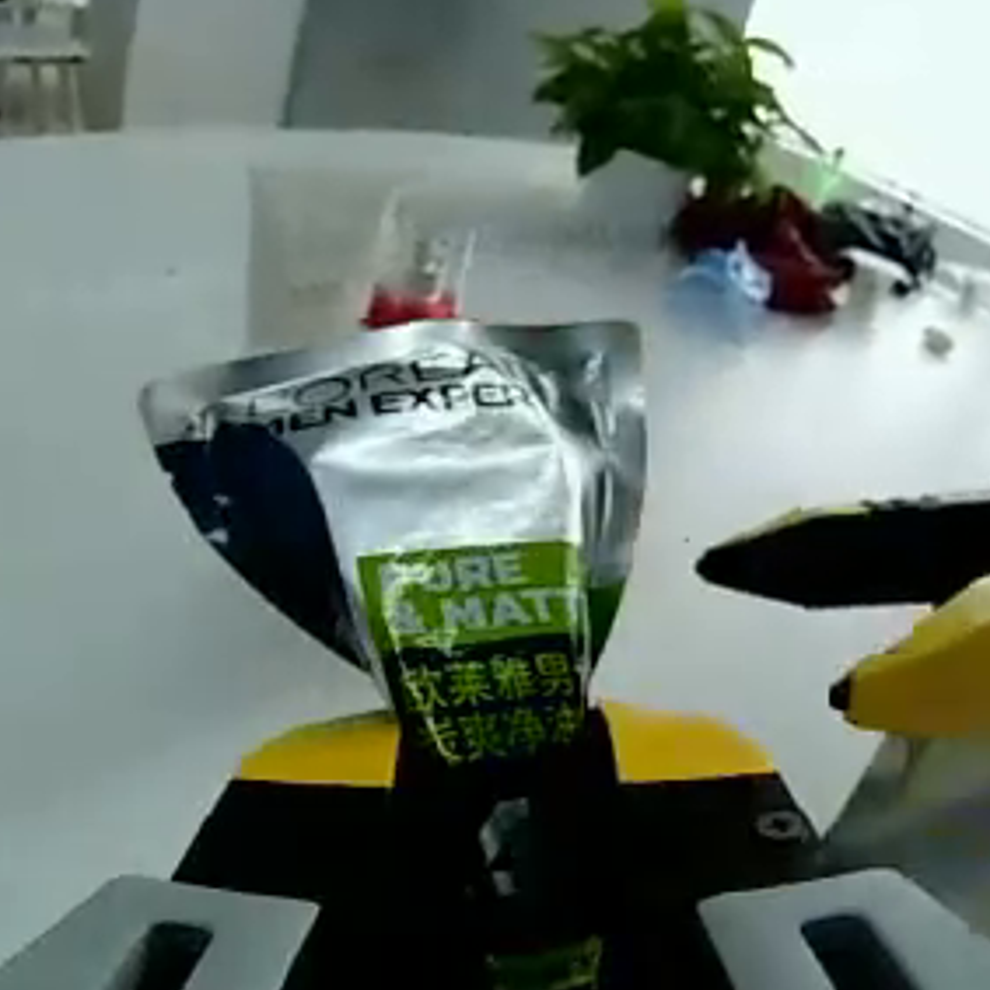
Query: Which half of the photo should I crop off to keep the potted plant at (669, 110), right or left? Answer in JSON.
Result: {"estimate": "left"}
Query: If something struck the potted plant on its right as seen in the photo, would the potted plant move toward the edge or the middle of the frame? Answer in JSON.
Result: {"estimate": "the middle"}
